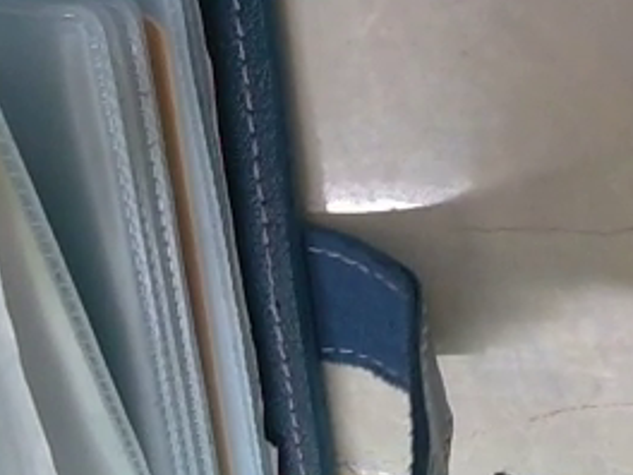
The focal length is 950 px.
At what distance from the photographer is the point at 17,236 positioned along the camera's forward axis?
0.101 m

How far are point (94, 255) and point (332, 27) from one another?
0.121 ft

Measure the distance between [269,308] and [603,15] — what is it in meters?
0.056

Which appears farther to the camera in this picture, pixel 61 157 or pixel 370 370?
pixel 370 370

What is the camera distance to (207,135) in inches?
4.30

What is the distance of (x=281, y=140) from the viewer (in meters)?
0.114

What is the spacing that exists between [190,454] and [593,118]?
0.214ft

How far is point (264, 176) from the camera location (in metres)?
0.115

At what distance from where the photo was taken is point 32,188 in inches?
3.94

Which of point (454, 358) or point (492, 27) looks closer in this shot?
point (492, 27)

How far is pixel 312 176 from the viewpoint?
11.9cm

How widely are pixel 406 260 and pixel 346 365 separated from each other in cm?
2.0

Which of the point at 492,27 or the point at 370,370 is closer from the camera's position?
the point at 492,27

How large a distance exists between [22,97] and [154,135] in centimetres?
1.4

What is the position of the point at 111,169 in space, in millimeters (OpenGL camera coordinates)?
(-21, 7, -103)

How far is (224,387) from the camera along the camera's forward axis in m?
0.124

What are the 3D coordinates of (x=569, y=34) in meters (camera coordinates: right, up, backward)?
(0.027, 0.021, -0.096)

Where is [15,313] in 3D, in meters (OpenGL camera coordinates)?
(-0.032, -0.008, -0.105)

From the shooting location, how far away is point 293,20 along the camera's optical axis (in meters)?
0.109

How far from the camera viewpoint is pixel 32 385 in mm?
110
